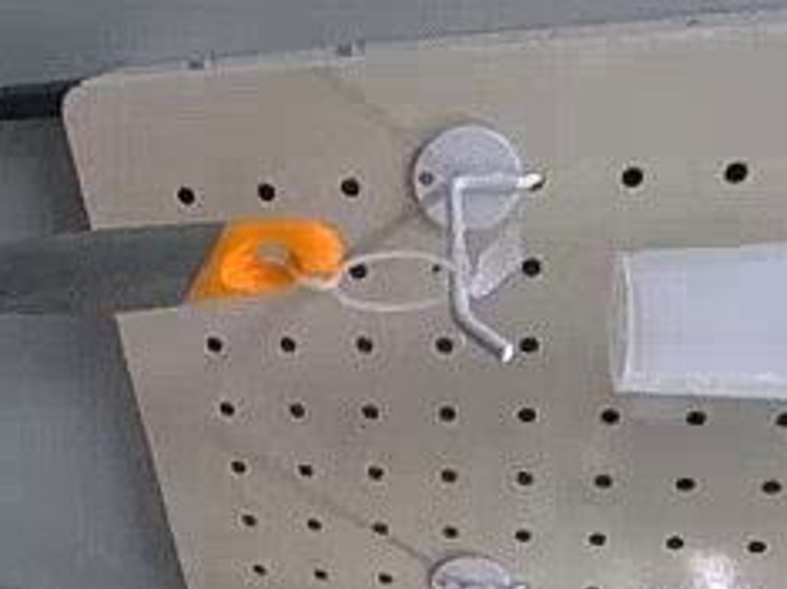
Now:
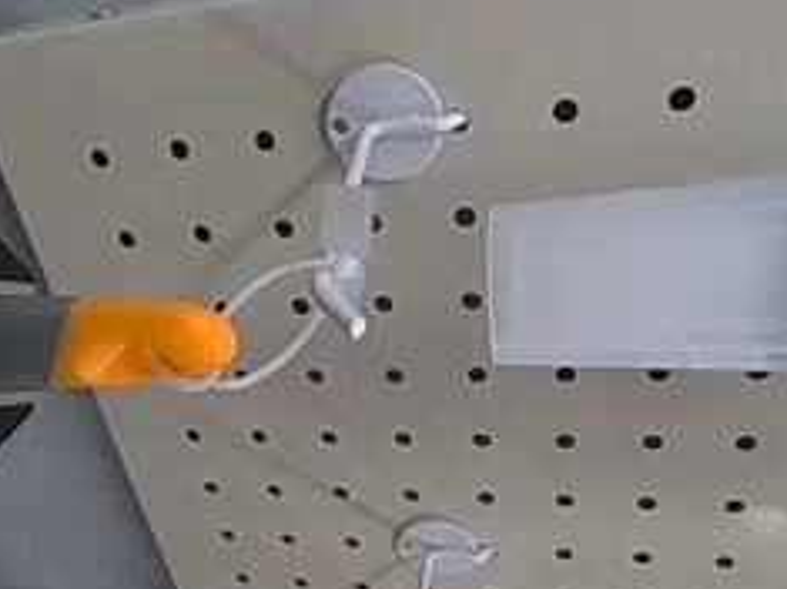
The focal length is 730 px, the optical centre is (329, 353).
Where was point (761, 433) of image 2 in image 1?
[786, 478]
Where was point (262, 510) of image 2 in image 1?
[299, 545]
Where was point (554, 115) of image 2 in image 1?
[622, 180]
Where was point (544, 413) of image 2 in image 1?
[586, 454]
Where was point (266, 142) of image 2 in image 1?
[351, 189]
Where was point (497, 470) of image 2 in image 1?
[536, 508]
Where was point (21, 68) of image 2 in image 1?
[122, 108]
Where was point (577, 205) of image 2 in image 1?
[701, 254]
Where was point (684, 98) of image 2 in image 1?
[738, 172]
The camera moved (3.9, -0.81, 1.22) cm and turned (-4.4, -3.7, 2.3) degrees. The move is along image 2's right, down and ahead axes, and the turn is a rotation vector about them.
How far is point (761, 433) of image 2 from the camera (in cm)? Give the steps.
Same point in image 1: (786, 478)
Lens distortion: small
Without the rotation = (786, 478) rotated by (4.4, 3.7, -2.3) degrees = (853, 405)
Parallax in x = 853 − 761 = 92 px
Pixels from centre = 853 − 329 = 524 px
Depth = (focal length × move right − pixels from centre × move ahead) ÷ parallax = (730 × 3.9 − 524 × 1.22) ÷ 92 = (2847 − 639.28) ÷ 92 = 2207.72 ÷ 92 = 24.0 cm
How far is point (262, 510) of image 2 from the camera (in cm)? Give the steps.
Same point in image 1: (299, 545)
Lens distortion: small
Without the rotation = (299, 545) rotated by (4.4, 3.7, -2.3) degrees = (353, 486)
Parallax in x = 353 − 262 = 91 px
Pixels from centre = 353 − 329 = 24 px
Depth = (focal length × move right − pixels from centre × move ahead) ÷ parallax = (730 × 3.9 − 24 × 1.22) ÷ 91 = (2847 − 29.28) ÷ 91 = 2817.72 ÷ 91 = 31.0 cm
